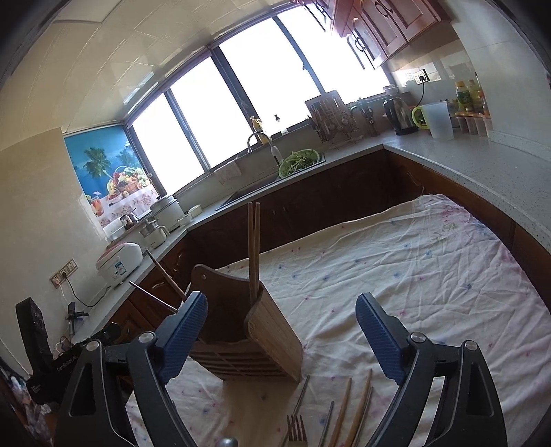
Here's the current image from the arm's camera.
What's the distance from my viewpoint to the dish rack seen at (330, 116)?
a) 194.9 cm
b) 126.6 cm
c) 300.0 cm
b)
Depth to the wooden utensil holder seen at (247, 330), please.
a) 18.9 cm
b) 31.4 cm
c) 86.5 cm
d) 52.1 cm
a)
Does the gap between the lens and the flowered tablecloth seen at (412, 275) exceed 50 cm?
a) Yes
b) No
b)
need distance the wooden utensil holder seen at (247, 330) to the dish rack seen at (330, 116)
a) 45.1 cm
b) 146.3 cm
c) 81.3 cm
b)
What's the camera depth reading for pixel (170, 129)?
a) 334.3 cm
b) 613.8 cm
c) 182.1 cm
c)
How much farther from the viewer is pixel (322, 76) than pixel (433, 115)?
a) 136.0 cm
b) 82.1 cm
b)
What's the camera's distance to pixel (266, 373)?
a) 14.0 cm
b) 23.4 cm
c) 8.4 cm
b)
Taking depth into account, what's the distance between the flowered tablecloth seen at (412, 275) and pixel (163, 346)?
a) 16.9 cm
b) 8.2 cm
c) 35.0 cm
c)
